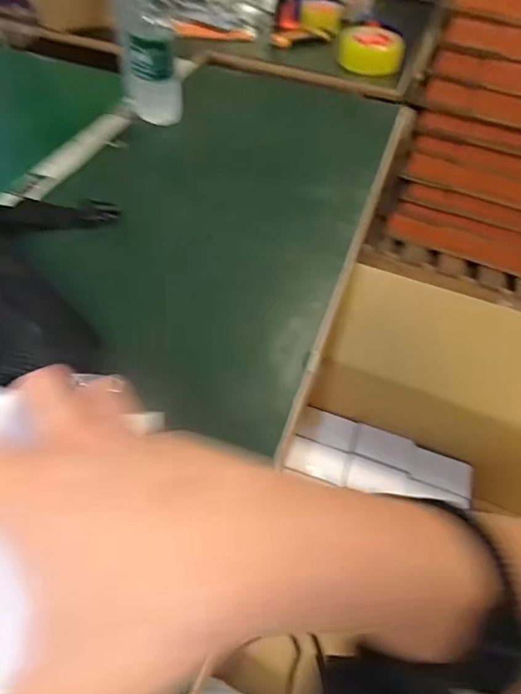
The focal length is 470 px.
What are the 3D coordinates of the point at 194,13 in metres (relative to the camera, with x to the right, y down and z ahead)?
(-0.137, -0.700, 0.979)

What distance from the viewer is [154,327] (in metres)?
0.623

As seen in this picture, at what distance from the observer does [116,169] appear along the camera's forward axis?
0.646 m

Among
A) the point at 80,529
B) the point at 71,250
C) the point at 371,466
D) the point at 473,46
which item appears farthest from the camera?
the point at 473,46

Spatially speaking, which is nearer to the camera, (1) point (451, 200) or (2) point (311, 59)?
(2) point (311, 59)

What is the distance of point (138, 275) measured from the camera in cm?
61.7

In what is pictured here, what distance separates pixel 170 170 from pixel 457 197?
115.3cm

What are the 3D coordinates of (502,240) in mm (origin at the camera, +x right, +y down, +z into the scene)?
(794, -349, 1535)

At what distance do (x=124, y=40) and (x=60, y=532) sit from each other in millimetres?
703

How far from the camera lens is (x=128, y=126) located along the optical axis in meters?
0.693

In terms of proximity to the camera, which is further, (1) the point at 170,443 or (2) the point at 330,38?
(2) the point at 330,38

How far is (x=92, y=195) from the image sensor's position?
1.999 ft

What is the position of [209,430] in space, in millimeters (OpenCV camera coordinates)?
(-68, 111, 617)

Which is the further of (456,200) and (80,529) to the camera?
(456,200)

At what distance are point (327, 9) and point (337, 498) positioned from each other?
114.2 centimetres

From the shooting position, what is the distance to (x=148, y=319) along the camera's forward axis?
24.43 inches

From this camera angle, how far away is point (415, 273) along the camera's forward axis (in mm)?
1514

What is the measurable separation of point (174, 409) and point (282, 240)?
0.266 meters

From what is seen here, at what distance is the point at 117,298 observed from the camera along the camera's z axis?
0.603m

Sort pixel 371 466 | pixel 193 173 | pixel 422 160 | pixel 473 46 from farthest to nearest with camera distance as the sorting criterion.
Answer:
pixel 422 160 > pixel 473 46 > pixel 371 466 > pixel 193 173

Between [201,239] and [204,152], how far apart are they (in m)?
0.147

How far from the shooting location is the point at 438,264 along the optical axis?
1.489 m

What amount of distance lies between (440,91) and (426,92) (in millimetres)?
37
